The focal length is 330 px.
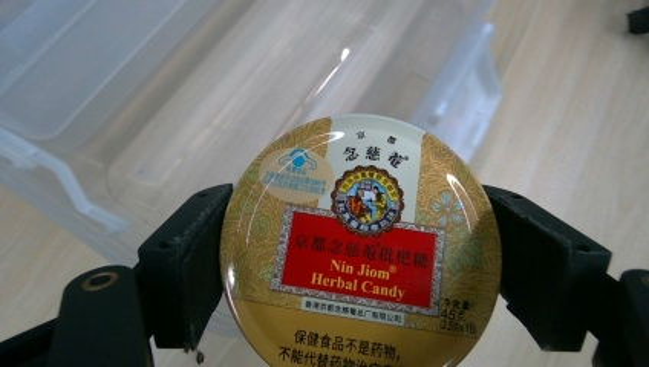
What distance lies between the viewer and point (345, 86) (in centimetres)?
27.1

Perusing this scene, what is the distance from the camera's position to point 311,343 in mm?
75

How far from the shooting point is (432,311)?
7.6 cm

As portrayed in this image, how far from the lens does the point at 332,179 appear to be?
8.0 cm

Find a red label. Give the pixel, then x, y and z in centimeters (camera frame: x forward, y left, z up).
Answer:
(360, 245), at (7.8, -0.8, -1.4)

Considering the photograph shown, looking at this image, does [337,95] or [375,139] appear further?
[337,95]

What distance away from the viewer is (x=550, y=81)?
0.276 m

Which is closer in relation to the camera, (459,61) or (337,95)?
(459,61)

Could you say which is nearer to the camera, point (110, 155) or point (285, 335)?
point (285, 335)

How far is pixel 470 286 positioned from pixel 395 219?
0.076 ft

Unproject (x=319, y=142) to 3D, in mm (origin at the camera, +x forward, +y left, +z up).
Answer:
(82, 1, 10)

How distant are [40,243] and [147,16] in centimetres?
20.2

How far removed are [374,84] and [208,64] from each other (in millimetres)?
138

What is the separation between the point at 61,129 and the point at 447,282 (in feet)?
0.986

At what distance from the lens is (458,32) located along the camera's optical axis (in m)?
0.289

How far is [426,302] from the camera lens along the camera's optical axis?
7.6cm

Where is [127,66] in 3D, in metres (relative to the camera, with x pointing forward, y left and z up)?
(0.273, 0.163, 0.097)

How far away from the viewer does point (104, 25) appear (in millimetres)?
284
